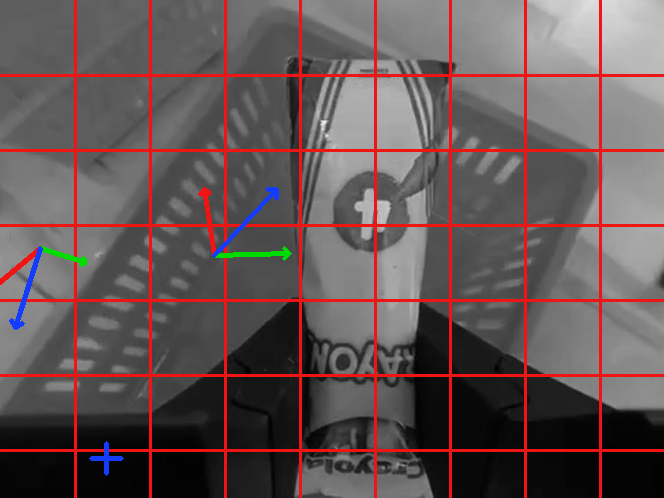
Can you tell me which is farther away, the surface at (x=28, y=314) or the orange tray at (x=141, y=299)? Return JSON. {"value": "surface at (x=28, y=314)"}
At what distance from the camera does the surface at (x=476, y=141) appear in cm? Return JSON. {"value_cm": 14.3}
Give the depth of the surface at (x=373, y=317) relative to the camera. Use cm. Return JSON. {"value_cm": 8.6}
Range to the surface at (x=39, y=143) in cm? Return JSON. {"value_cm": 14.7}
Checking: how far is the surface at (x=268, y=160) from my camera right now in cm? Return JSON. {"value_cm": 17.6}
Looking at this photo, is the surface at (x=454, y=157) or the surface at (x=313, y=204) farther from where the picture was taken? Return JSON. {"value": "surface at (x=454, y=157)"}
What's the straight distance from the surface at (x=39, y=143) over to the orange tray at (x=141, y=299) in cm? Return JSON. {"value_cm": 6.4}
